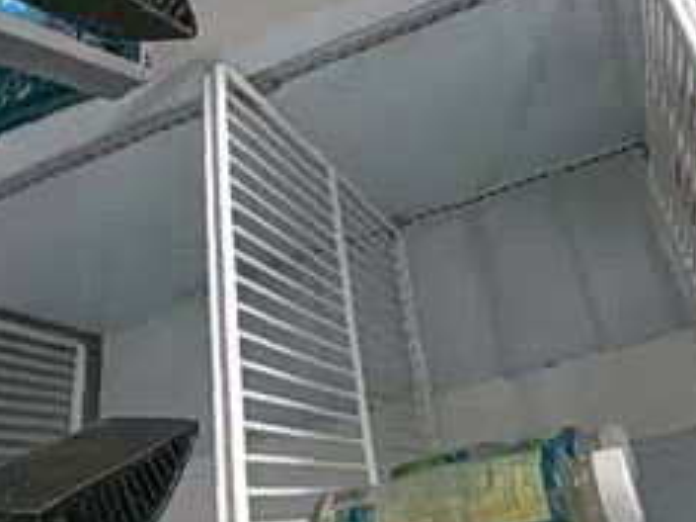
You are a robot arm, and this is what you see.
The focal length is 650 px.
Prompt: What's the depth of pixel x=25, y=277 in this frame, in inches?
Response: The camera is 28.3 inches from pixel x=25, y=277.

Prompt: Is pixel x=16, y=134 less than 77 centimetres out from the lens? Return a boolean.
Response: True

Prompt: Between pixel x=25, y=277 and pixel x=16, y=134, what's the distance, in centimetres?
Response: That's roughly 26.0 centimetres.

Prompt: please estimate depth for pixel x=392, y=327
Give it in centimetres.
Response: Close to 69.0 centimetres.

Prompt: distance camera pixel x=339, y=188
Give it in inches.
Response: The camera is 23.6 inches from pixel x=339, y=188.

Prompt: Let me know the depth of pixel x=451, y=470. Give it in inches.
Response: Looks like 14.4 inches.

